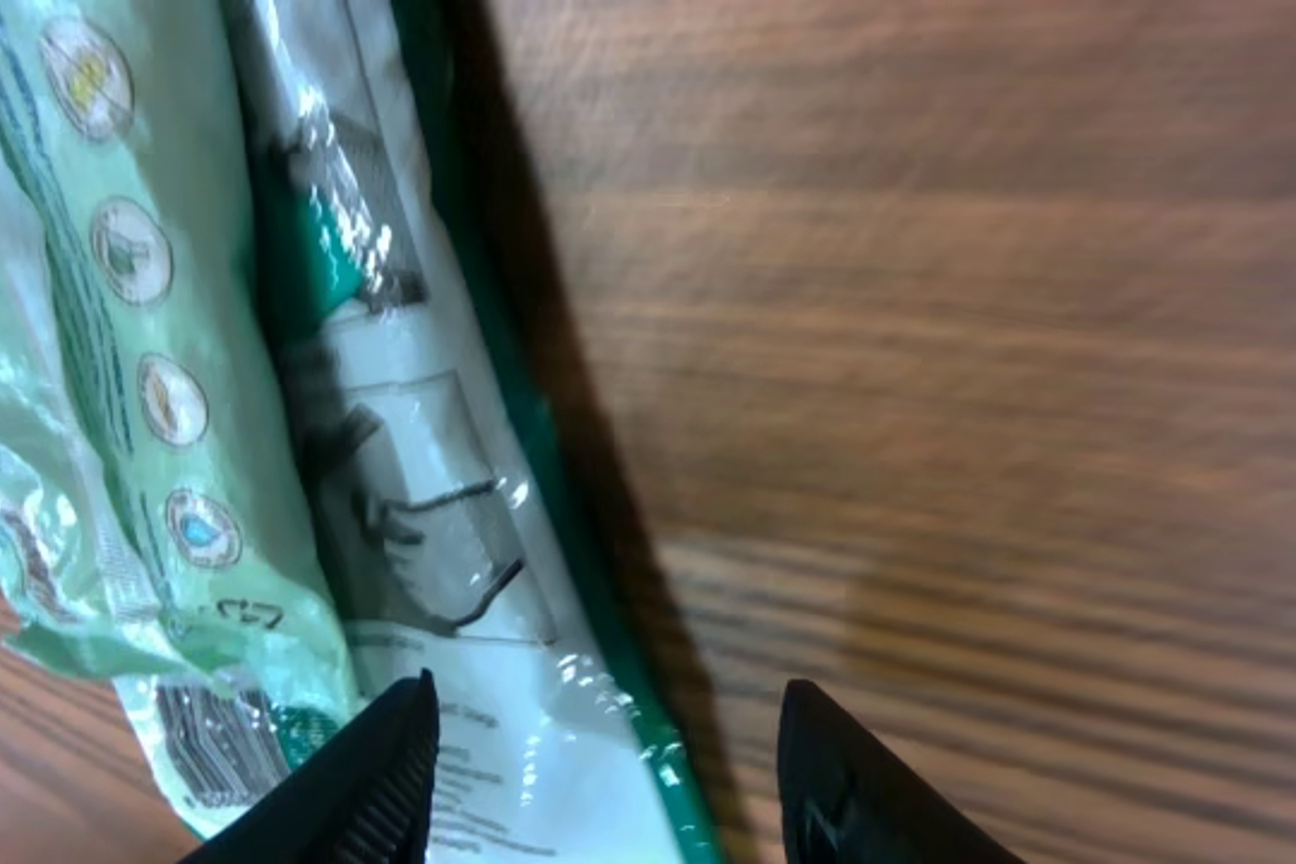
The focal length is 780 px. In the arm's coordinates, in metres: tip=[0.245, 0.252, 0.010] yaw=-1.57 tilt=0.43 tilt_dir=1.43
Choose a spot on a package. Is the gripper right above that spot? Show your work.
Package: at (466, 577)
Where the gripper would land: (668, 621)
Offset right in the picture ≈ -0.023 m
Offset up in the picture ≈ 0.011 m
Picture right, in the arm's axes = (cos(yaw), sin(yaw)) = (cos(-1.57), sin(-1.57)) = (0.001, -1.000)
Picture up, in the arm's axes = (-sin(yaw), cos(yaw)) = (1.000, 0.001)
Move = offset right × picture right + offset up × picture up = -0.023 × (0.001, -1.000) + 0.011 × (1.000, 0.001) = (0.011, 0.023) m
Goal = tip + move = (0.245, 0.252) + (0.011, 0.023) = (0.256, 0.275) m
Length of the move = √(0.011² + 0.023²) = 0.025 m
Lined up (within 0.02 m)? 0.025 ≥ 0.02, so no
